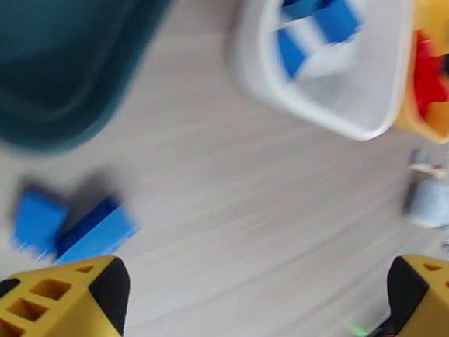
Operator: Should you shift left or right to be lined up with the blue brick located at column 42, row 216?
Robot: Left
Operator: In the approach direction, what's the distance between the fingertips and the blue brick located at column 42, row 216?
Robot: Around 6.8 cm
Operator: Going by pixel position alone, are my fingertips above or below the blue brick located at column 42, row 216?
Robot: Below
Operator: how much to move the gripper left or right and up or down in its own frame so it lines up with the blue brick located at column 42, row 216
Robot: 13.3 cm left / 4.5 cm down
